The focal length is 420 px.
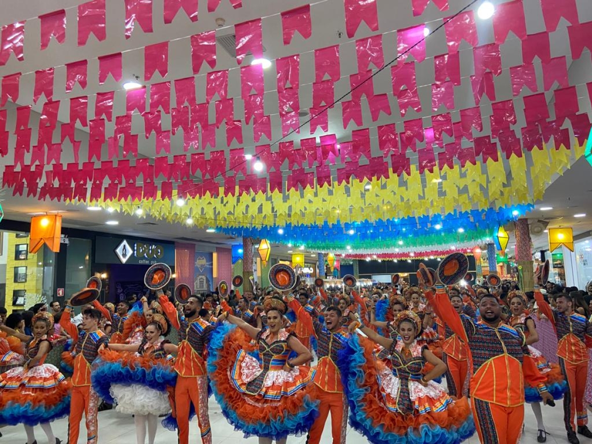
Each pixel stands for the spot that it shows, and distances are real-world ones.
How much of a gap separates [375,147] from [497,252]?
26400 mm

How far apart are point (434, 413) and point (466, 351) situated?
2590mm

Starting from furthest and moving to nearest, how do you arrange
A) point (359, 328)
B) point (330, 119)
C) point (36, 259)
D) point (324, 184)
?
point (36, 259)
point (324, 184)
point (330, 119)
point (359, 328)

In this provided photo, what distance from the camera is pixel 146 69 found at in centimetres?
343

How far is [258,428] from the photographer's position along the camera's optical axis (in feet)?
12.5

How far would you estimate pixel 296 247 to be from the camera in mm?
23938

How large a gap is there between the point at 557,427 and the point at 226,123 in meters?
5.76

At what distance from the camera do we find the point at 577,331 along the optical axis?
17.0 feet

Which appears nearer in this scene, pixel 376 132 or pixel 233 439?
pixel 233 439

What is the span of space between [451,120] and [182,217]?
8577 mm

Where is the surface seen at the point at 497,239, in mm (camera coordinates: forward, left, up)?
(14121, -6799, -581)

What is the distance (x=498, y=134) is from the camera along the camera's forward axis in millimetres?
5678

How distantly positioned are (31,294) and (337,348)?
13.3m

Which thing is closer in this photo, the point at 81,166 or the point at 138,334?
the point at 138,334

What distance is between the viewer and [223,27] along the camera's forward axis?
4575 millimetres

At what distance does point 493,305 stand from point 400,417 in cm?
129

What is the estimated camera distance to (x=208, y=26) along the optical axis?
456 centimetres

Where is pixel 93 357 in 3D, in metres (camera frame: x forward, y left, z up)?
(4.86, 2.35, -1.57)

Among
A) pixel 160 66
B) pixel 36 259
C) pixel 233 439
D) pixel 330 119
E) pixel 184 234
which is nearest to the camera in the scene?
pixel 160 66

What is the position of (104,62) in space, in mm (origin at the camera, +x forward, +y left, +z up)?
(3458, 1574, 1314)

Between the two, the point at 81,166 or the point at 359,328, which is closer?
the point at 359,328

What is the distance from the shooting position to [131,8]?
117 inches

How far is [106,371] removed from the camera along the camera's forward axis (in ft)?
15.0
